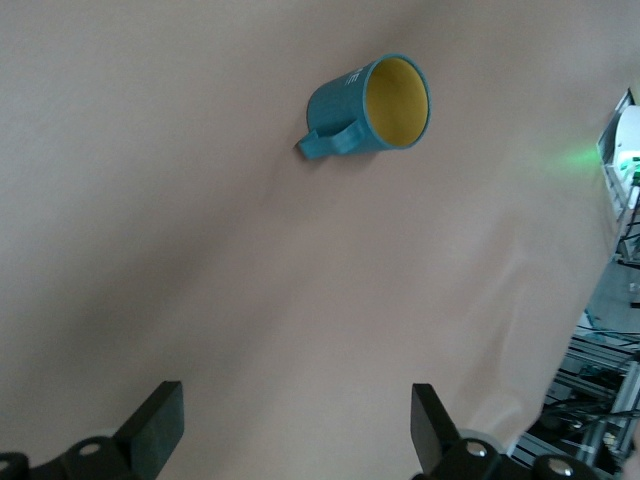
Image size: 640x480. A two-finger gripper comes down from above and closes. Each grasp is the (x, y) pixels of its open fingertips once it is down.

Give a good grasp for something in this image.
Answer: [[368, 57], [372, 158]]

